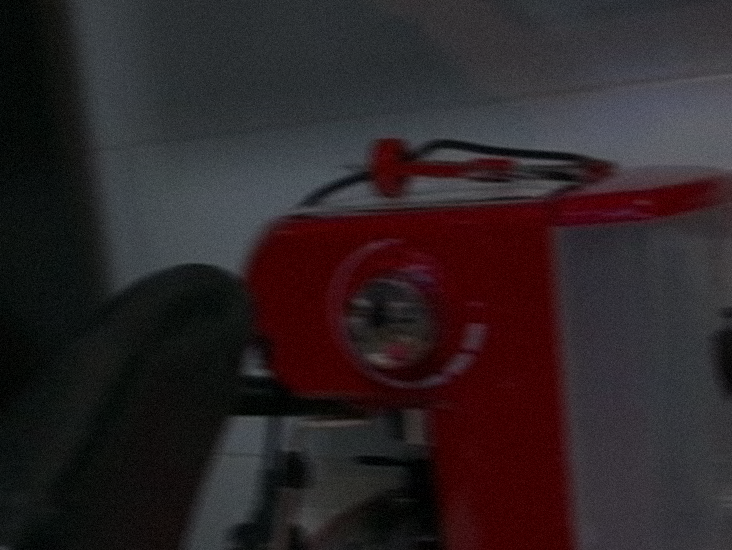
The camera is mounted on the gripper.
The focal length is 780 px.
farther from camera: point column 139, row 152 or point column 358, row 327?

Point column 139, row 152.

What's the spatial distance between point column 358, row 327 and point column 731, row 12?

32.6 centimetres.

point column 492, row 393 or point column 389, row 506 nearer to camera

Point column 492, row 393.

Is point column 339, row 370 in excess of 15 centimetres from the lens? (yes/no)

Yes.

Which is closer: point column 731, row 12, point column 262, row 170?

Point column 731, row 12.

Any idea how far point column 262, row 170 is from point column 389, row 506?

27.9 centimetres.

